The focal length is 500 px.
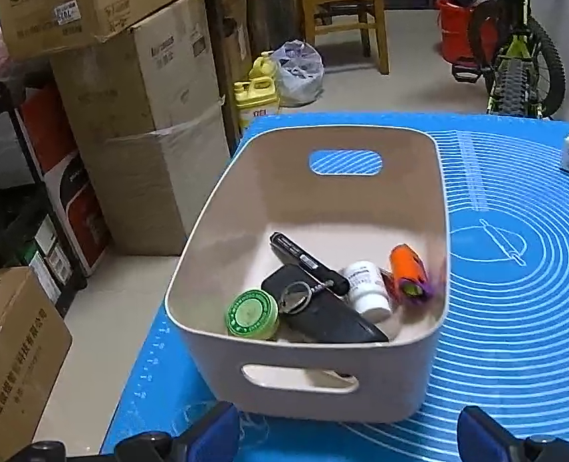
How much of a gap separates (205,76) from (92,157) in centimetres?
38.4

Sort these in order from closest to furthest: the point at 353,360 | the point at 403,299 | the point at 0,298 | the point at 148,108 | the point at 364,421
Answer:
the point at 353,360 < the point at 364,421 < the point at 403,299 < the point at 0,298 < the point at 148,108

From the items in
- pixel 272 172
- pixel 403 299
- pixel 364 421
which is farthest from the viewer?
pixel 272 172

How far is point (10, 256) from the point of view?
1049 millimetres

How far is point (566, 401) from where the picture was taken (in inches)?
14.09

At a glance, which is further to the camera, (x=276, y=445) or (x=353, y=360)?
(x=276, y=445)

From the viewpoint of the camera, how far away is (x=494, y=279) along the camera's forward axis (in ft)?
1.603

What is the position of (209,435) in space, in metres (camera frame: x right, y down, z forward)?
(-0.019, 0.049, 0.114)

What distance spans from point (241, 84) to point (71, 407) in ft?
3.842

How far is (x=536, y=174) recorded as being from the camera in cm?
63.4

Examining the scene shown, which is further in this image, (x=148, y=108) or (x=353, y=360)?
(x=148, y=108)

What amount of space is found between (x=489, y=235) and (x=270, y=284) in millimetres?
261

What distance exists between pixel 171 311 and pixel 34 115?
0.956m

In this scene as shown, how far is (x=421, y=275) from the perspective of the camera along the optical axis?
450mm

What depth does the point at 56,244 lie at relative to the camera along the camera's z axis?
3.981ft

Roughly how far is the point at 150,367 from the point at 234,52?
58.88 inches

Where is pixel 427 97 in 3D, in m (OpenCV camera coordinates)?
(0.588, -0.581, 2.000)

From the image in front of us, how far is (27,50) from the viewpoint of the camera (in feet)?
3.055

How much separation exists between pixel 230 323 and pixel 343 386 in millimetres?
137

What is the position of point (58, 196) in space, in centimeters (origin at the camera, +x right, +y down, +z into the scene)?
(-58.8, -10.2, 119.3)

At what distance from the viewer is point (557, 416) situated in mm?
349

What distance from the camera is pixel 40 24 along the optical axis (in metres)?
0.888
